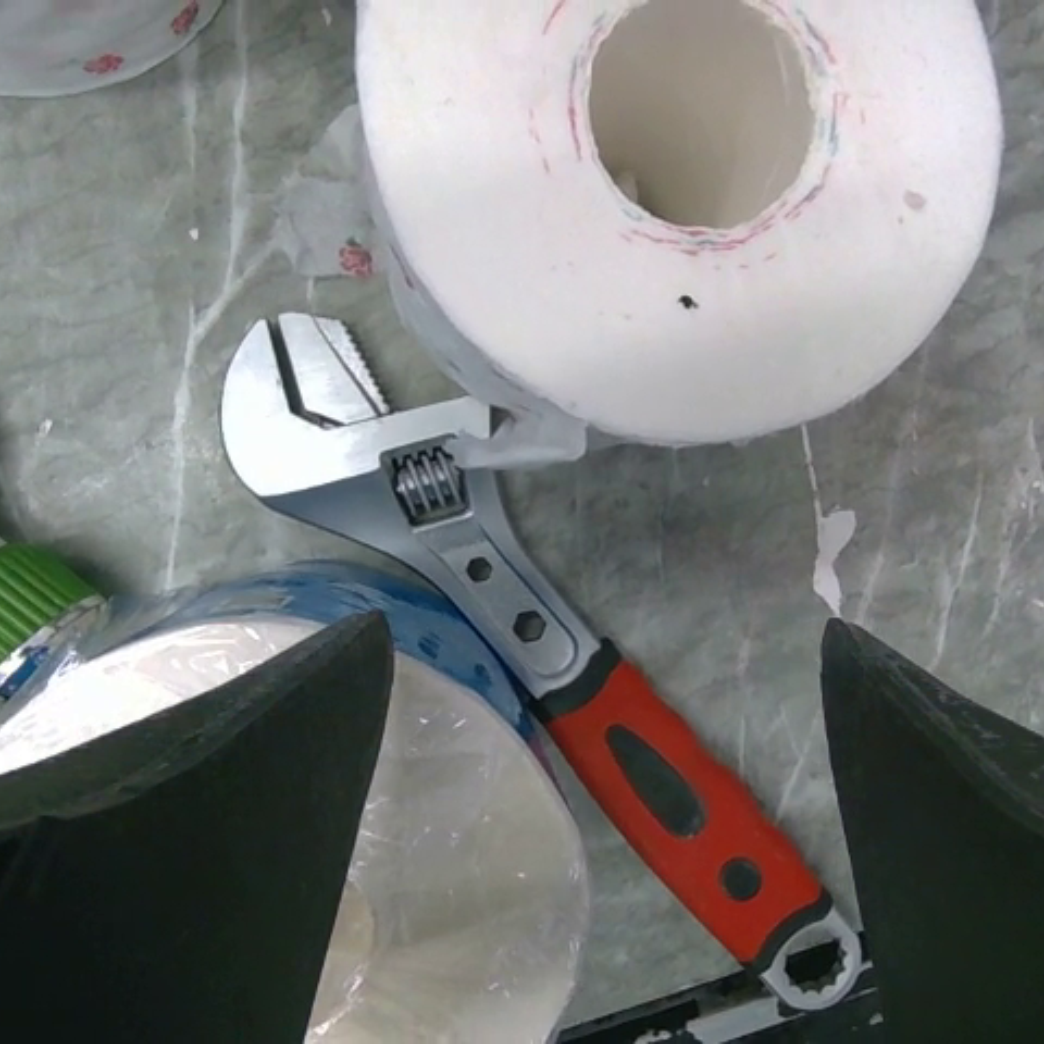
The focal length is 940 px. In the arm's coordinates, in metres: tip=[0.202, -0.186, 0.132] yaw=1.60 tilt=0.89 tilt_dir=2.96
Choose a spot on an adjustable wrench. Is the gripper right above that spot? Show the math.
Adjustable wrench: pixel (592, 718)
Going straight down, the gripper lands at: (514, 582)
Offset right in the picture ~ 0.022 m
Offset up in the picture ~ -0.039 m
Picture right, in the arm's axes = (cos(yaw), sin(yaw)) = (cos(1.60), sin(1.60)) = (-0.029, 1.000)
Picture up, in the arm's axes = (-sin(yaw), cos(yaw)) = (-1.000, -0.029)
Move = offset right * picture right + offset up * picture up = 0.022 * (-0.029, 1.000) + (-0.039) * (-1.000, -0.029) = (0.038, 0.023) m
Target = tip + move = (0.202, -0.186) + (0.038, 0.023) = (0.240, -0.163) m
Distance to move = sqrt(0.038**2 + 0.023**2) = 0.044 m
Lined up (within 0.02 m)? 0.044 >= 0.02, so no
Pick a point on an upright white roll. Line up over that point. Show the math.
Upright white roll: pixel (679, 218)
Going straight down, the gripper lands at: (514, 582)
Offset right in the picture ~ 0.014 m
Offset up in the picture ~ 0.070 m
Picture right, in the arm's axes = (cos(yaw), sin(yaw)) = (cos(1.60), sin(1.60)) = (-0.029, 1.000)
Picture up, in the arm's axes = (-sin(yaw), cos(yaw)) = (-1.000, -0.029)
Move = offset right * picture right + offset up * picture up = 0.014 * (-0.029, 1.000) + 0.070 * (-1.000, -0.029) = (-0.070, 0.012) m
Target = tip + move = (0.202, -0.186) + (-0.070, 0.012) = (0.132, -0.174) m
Distance to move = sqrt((-0.070)**2 + 0.012**2) = 0.071 m
Already lined up (within 0.02 m)? 0.071 >= 0.02, so no
